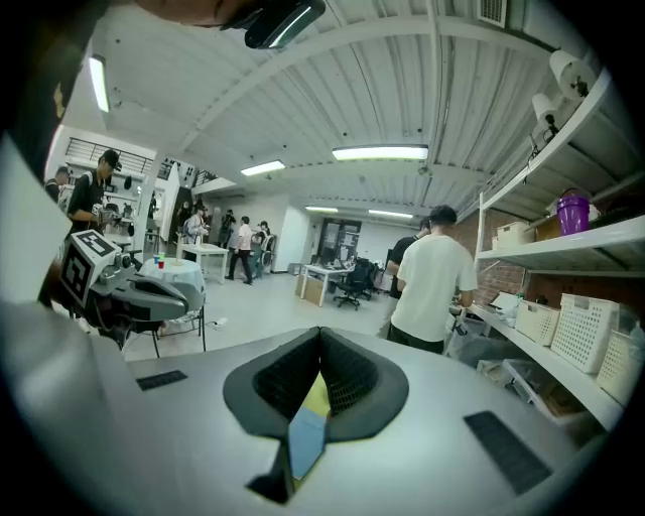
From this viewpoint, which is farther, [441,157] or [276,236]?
[276,236]

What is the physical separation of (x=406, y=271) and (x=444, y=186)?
270.8 cm

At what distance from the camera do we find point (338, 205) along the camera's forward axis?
464.0 cm

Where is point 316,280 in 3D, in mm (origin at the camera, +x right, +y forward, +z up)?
(-121, 3046, -549)

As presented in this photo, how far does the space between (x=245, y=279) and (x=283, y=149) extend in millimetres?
2966

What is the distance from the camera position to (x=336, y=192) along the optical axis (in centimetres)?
417.5

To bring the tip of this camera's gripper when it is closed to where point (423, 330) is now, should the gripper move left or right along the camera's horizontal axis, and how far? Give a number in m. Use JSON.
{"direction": "right", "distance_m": 0.617}

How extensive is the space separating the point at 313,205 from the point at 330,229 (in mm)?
1000

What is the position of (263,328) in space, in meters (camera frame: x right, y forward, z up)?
(-0.775, 1.800, -0.974)

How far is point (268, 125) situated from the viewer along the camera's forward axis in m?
1.82

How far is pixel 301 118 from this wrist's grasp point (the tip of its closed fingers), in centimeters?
244.7

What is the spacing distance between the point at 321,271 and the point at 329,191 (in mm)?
2442

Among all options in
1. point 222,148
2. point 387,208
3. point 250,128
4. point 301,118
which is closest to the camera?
point 301,118

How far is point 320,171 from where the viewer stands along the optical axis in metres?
2.86

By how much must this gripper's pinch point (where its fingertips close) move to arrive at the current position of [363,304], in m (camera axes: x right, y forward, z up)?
(0.985, 3.417, -1.193)

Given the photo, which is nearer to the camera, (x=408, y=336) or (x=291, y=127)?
(x=408, y=336)

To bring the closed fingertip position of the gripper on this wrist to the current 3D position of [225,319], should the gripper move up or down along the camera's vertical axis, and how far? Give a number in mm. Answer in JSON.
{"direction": "down", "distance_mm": 800}

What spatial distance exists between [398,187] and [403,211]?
101.7 cm

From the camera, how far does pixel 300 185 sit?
405.0 centimetres

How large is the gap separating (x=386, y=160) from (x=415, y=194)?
1.31 meters

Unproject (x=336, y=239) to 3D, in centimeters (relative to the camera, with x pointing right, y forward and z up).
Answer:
(45.0, 516.5, 48.6)

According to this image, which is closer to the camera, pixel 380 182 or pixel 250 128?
pixel 250 128

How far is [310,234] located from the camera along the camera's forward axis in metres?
5.39

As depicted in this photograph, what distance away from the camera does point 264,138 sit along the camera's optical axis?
214.0 centimetres

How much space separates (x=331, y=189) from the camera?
4.03 m

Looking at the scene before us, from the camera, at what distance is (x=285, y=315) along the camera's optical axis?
2271mm

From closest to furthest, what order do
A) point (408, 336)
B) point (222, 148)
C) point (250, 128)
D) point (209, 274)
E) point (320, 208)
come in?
point (408, 336), point (250, 128), point (222, 148), point (209, 274), point (320, 208)
